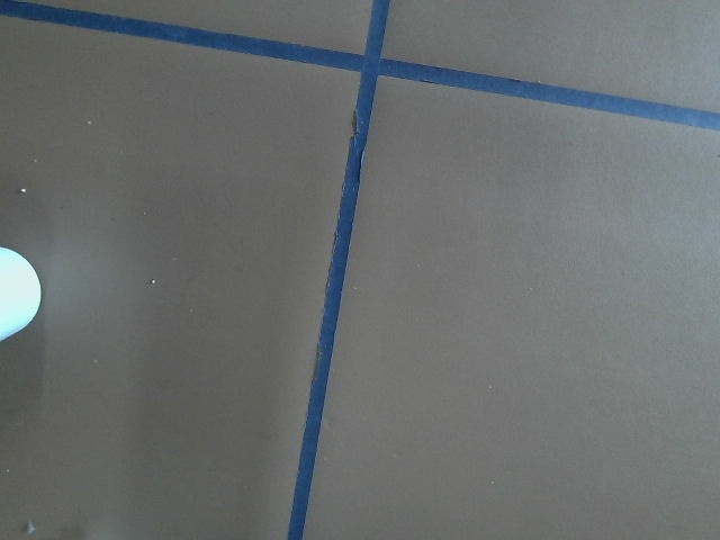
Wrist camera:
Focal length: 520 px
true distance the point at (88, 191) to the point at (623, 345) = 354 millimetres
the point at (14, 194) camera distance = 328 millimetres
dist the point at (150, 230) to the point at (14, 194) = 89 millimetres
